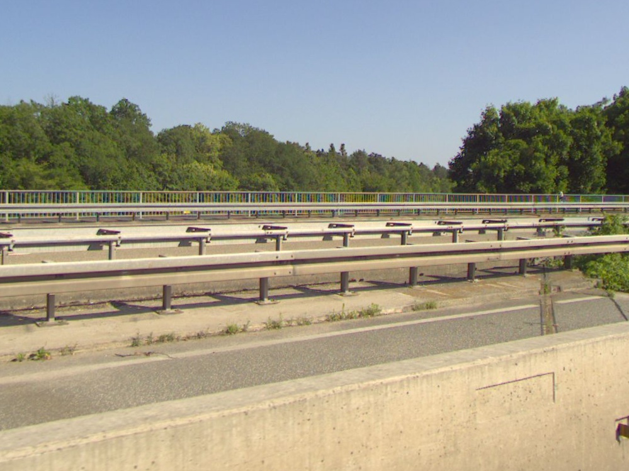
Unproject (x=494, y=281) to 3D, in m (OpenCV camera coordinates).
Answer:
(2.68, 0.65, 10.00)

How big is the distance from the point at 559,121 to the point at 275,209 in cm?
2566

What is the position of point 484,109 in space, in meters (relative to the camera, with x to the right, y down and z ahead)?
(12.52, -9.11, 48.15)

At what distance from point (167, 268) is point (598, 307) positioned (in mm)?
5571

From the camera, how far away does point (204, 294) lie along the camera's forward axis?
780cm

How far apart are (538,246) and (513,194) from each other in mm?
31622

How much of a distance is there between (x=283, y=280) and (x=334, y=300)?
1085 mm

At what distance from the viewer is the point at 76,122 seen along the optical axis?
7281 centimetres

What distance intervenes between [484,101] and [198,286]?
44271 millimetres

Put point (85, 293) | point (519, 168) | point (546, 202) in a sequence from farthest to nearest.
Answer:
1. point (519, 168)
2. point (546, 202)
3. point (85, 293)

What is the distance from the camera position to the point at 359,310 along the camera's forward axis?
7.66 metres

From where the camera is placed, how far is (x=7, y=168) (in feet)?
204

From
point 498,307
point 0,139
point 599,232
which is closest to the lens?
point 498,307

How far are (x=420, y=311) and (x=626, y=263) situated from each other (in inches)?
215

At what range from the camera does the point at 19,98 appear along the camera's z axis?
69.2 metres

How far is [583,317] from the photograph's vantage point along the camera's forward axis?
7.96 m

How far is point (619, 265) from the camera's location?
1168 cm

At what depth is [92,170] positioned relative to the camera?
73030mm

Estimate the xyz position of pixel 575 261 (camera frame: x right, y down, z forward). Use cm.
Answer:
(467, 43, 1214)

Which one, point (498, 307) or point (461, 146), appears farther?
point (461, 146)

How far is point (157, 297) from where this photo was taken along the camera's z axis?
751 cm

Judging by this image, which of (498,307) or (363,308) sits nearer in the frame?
(363,308)

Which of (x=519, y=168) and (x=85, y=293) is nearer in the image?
(x=85, y=293)
